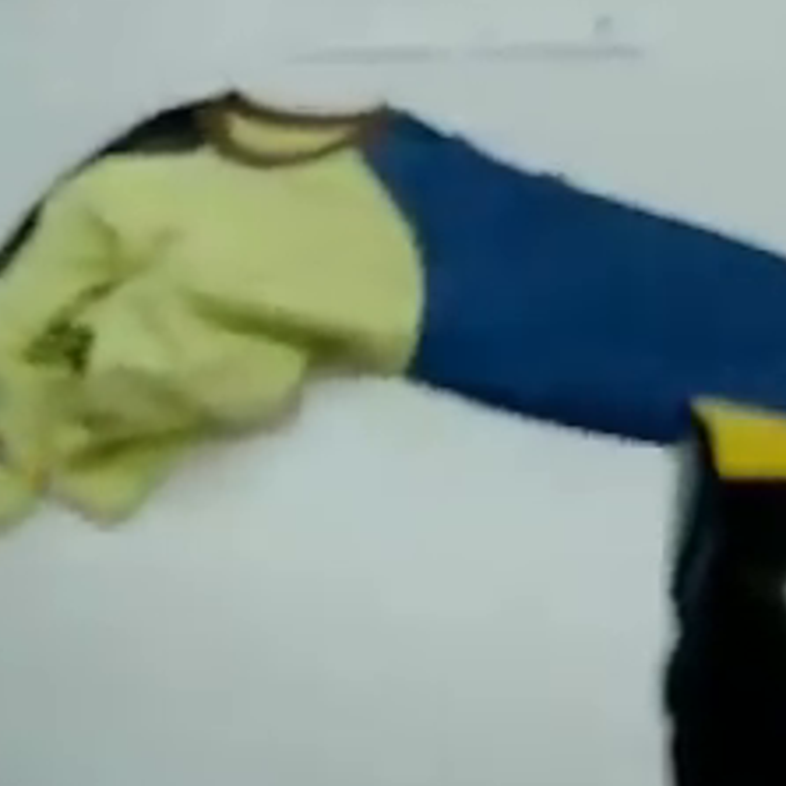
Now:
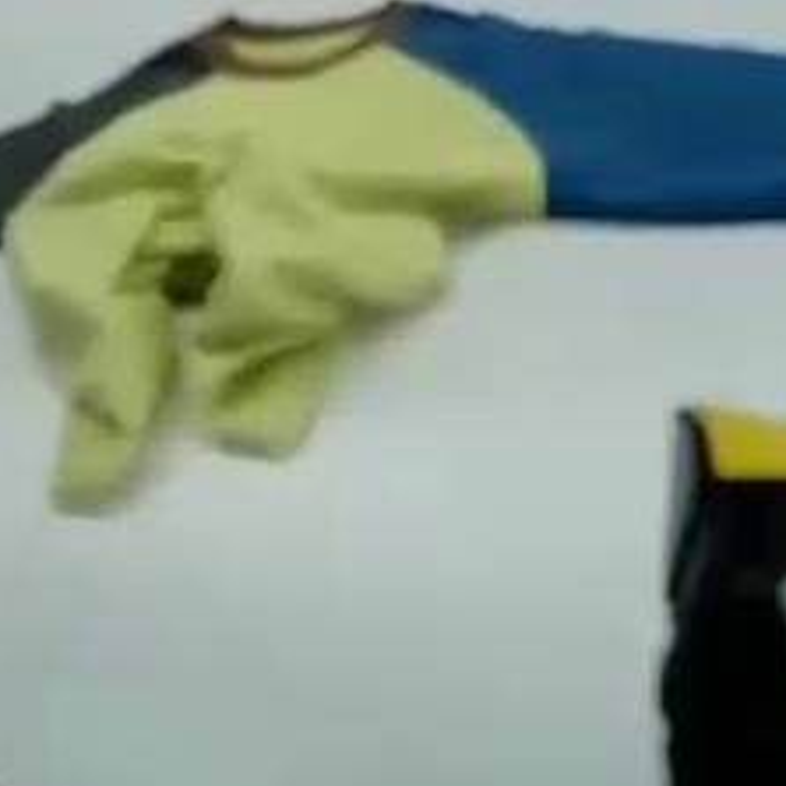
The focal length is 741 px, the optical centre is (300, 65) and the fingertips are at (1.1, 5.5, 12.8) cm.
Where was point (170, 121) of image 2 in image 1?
[119, 203]
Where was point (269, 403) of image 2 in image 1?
[109, 481]
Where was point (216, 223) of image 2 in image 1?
[101, 316]
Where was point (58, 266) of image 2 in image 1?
out of view
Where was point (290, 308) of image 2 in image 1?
[133, 406]
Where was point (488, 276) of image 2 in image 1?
[335, 421]
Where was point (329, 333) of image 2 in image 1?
[176, 433]
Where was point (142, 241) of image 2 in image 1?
[64, 313]
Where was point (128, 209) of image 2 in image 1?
[60, 280]
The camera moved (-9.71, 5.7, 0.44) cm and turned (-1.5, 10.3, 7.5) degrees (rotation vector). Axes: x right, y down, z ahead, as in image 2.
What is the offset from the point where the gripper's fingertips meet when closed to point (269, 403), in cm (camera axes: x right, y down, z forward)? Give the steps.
Same point in image 1: (109, 481)
Lens distortion: too large to triangulate
Estimated depth ≈ 26.5 cm
Right of the camera ≈ -1.2 cm
Down from the camera ≈ 13.1 cm
Offset = (right, down, depth) - fingertips = (-1.2, 13.1, 26.5) - (1.1, 5.5, 12.8) = (-2.3, 7.6, 13.7) cm
Between the fingers? no
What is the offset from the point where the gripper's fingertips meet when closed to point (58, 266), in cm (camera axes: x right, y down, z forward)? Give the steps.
Same point in image 1: out of view, so can't triangulate
Estimated depth ≈ 31.4 cm
Right of the camera ≈ -11.0 cm
Down from the camera ≈ 9.1 cm
Offset = (right, down, depth) - fingertips = (-11.0, 9.1, 31.4) - (1.1, 5.5, 12.8) = (-12.1, 3.6, 18.6) cm
Between the fingers? no
